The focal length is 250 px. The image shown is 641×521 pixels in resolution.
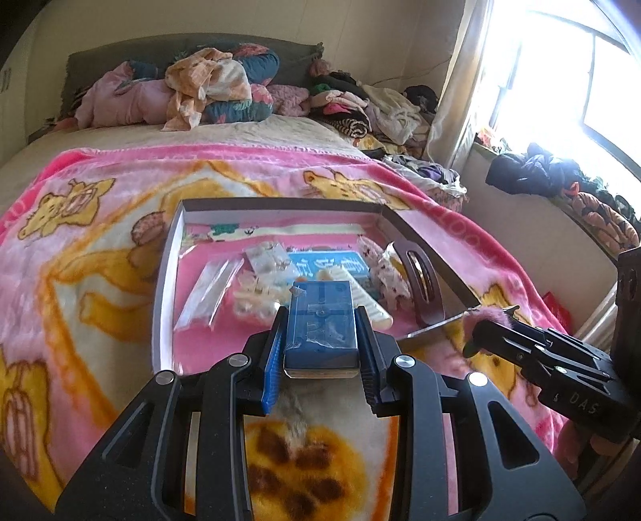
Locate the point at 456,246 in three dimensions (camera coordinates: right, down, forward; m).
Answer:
(0.254, -0.017, 0.409)

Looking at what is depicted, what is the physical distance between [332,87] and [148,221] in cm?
160.3

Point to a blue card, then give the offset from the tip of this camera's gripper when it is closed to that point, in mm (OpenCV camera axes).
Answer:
(320, 260), offset (1, -29, 154)

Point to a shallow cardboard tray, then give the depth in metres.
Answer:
[170, 244], 0.211 metres

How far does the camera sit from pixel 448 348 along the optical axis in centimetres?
22.0

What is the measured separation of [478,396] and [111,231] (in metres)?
0.37

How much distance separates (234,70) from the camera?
81.5cm

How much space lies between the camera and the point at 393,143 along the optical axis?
1.53 metres

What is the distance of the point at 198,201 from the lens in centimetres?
27.8

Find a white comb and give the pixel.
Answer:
(371, 300)

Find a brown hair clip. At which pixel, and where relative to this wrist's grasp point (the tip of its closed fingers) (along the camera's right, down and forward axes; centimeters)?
(420, 280), offset (10.3, -0.9, 10.6)

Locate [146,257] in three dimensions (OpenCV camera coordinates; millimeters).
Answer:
(-190, 3, 223)

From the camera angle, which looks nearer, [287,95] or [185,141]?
[185,141]

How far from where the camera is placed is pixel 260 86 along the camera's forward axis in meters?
0.92

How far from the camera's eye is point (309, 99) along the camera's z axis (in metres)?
1.46

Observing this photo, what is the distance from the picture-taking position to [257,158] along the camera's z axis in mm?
540

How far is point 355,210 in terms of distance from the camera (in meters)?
0.37

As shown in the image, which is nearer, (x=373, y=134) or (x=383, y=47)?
(x=373, y=134)

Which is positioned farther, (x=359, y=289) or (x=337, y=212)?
(x=337, y=212)

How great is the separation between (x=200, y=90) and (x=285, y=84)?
3.229 ft

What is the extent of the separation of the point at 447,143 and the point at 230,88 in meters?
1.46

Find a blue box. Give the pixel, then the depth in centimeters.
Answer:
(320, 320), 10.1 centimeters
